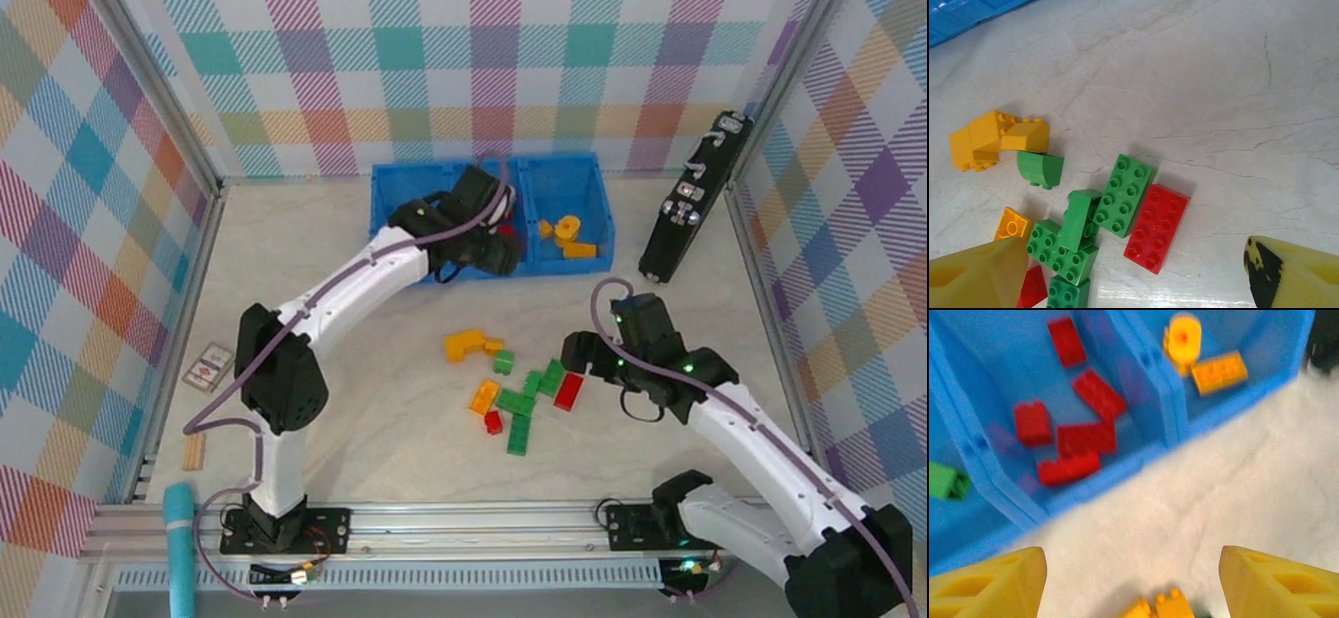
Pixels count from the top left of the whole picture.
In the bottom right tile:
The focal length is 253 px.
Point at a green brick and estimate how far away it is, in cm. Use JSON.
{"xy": [945, 482], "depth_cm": 25.3}
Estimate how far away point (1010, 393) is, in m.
0.308
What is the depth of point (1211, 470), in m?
0.300
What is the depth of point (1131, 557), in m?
0.277
